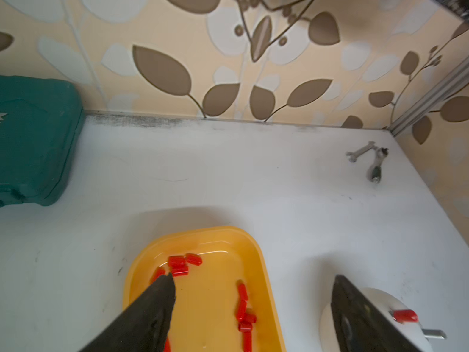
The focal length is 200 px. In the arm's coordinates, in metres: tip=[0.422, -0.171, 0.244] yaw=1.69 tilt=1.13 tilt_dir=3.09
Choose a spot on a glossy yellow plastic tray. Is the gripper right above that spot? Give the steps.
Glossy yellow plastic tray: at (204, 324)
Going straight down, the gripper lands at: (194, 312)
Offset right in the picture ≈ 0.015 m
Offset up in the picture ≈ -0.012 m
Picture right, in the arm's axes = (cos(yaw), sin(yaw)) = (cos(1.69), sin(1.69)) = (-0.119, 0.993)
Picture up, in the arm's axes = (-sin(yaw), cos(yaw)) = (-0.993, -0.119)
Move = offset right · picture right + offset up · picture up = 0.015 · (-0.119, 0.993) + (-0.012) · (-0.993, -0.119) = (0.010, 0.016) m
Goal = tip + move = (0.422, -0.171) + (0.010, 0.016) = (0.432, -0.155) m
Length of the move = √(0.010² + 0.016²) = 0.019 m
Lined up (within 0.02 m)? 0.019 < 0.02, so yes
